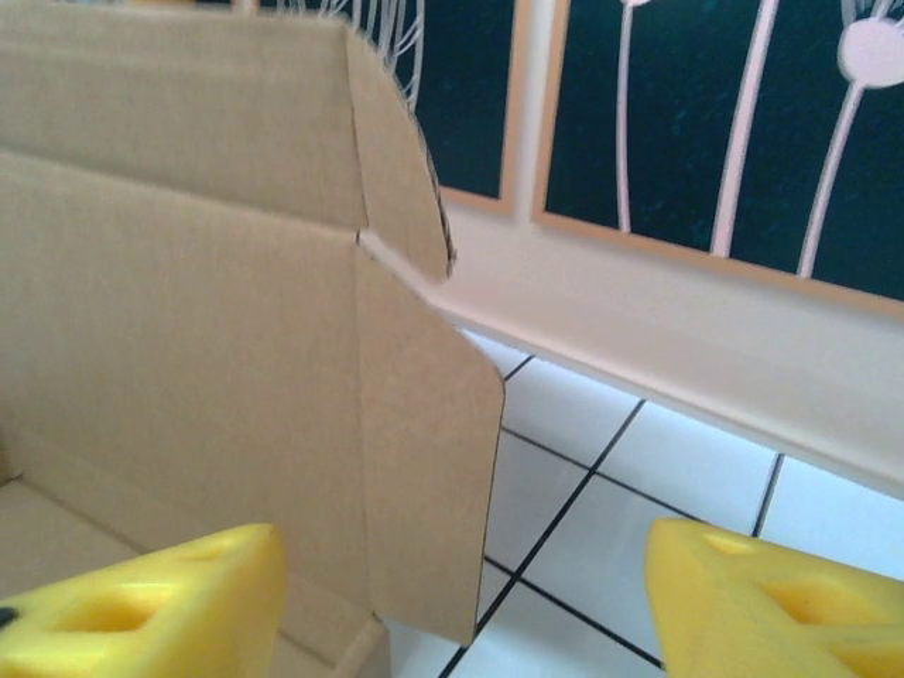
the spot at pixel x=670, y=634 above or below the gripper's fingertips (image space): below
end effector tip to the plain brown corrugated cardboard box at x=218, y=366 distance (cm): 13.3
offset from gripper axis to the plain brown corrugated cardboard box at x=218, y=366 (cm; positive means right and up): (-8.4, -2.1)
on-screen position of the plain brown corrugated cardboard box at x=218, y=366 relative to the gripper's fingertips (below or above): above
